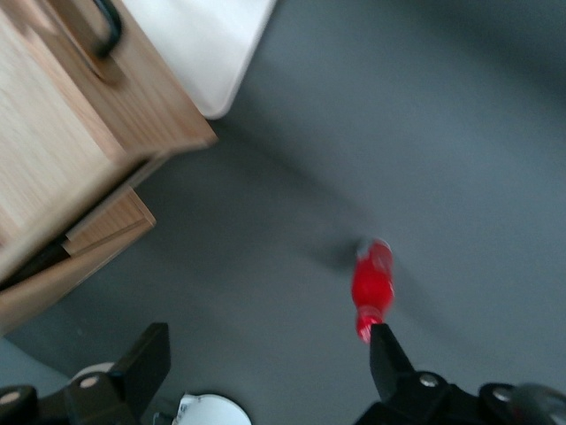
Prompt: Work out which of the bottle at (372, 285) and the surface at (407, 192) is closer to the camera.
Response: bottle at (372, 285)

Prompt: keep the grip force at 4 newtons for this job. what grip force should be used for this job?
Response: the grip force should be 4 newtons.

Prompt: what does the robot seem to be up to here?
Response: it's hard to say for sure, but it may be moving items around near a small wooden drawer unit.

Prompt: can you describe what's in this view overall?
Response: a dark two-fingered gripper is over a plain grey surface, with a light wooden drawer unit at the upper left and a flat white object beside it. a shiny red bottle-shaped item is near the right finger, and a white rounded object is partly in view at the bottom. the picture is a bit blurry.

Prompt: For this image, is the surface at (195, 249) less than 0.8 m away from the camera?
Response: yep

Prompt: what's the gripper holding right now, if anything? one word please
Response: nothing

